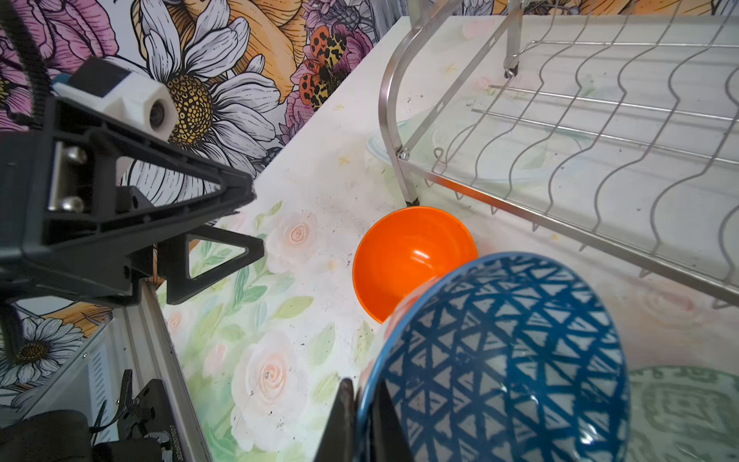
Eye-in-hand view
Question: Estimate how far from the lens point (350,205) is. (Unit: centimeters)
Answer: 36.6 centimeters.

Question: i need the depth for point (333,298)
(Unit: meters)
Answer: 0.312 meters.

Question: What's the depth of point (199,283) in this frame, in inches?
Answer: 8.0 inches.

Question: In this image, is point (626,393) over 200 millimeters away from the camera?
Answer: No.

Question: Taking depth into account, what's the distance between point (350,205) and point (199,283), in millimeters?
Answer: 213 millimeters.

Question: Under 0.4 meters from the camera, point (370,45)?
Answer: No.

